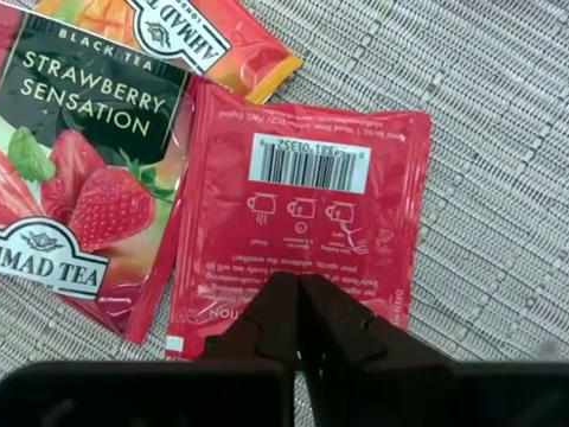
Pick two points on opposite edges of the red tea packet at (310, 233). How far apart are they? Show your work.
Actual span: about 6.0 cm
Endpoints: (185, 218), (414, 247)
Apparent span = sqrt((414 - 185)^2 + (247 - 218)^2) = 231 px
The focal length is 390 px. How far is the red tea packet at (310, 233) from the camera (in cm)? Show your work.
Distance = focal length * actual span / apparent span = 390 * 6.0 / 231 = 10.1 cm
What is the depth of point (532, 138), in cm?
10.3
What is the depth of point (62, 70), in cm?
9.4
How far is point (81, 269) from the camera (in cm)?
9.6
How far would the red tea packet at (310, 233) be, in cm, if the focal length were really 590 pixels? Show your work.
Distance = focal length * actual span / apparent span = 590 * 6.0 / 231 = 15.3 cm
